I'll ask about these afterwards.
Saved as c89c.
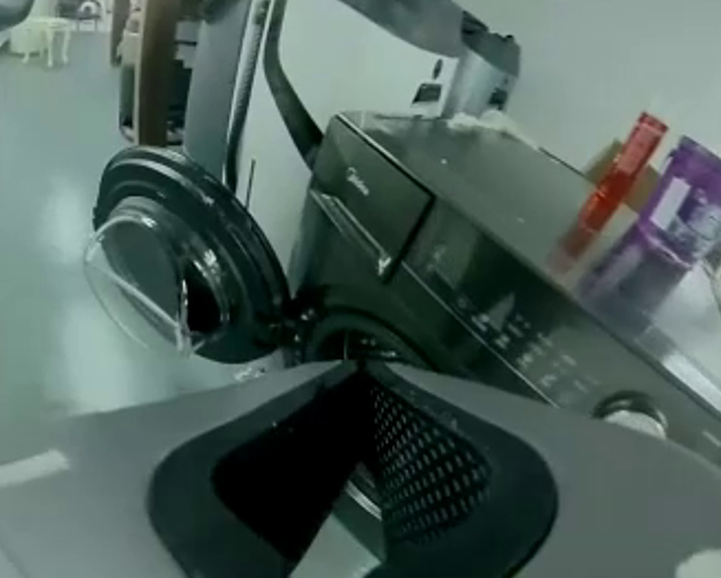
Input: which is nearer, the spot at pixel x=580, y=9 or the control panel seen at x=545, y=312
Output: The control panel seen at x=545, y=312 is closer to the camera.
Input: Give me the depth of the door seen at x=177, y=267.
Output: Maybe 19.4 inches.
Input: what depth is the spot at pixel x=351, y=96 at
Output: About 23.1 inches from the camera.
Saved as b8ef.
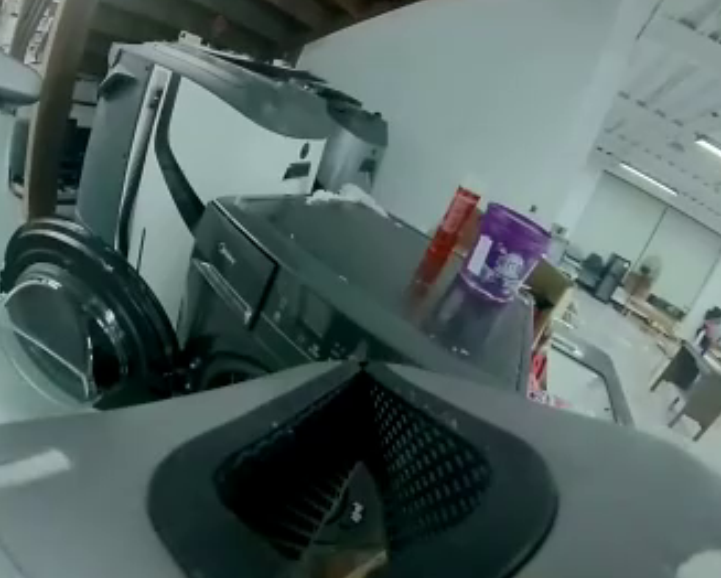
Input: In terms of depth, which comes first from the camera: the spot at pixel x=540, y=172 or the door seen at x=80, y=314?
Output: The door seen at x=80, y=314.
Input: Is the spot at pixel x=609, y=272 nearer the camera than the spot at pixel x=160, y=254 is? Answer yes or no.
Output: No.
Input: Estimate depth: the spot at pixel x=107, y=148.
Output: About 30.5 inches from the camera.
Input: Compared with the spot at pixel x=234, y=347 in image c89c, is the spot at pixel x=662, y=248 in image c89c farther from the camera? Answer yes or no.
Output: No.
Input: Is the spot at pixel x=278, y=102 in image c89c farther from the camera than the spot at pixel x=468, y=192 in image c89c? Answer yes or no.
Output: Yes.
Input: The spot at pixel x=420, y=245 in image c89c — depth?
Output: Close to 13.6 inches.
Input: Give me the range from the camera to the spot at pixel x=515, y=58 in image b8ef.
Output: About 52.0 inches.
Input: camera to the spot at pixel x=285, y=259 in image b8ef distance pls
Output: 19.0 inches, roughly.
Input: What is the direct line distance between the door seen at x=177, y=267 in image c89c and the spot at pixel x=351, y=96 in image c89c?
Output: My estimate is 18.0 inches.
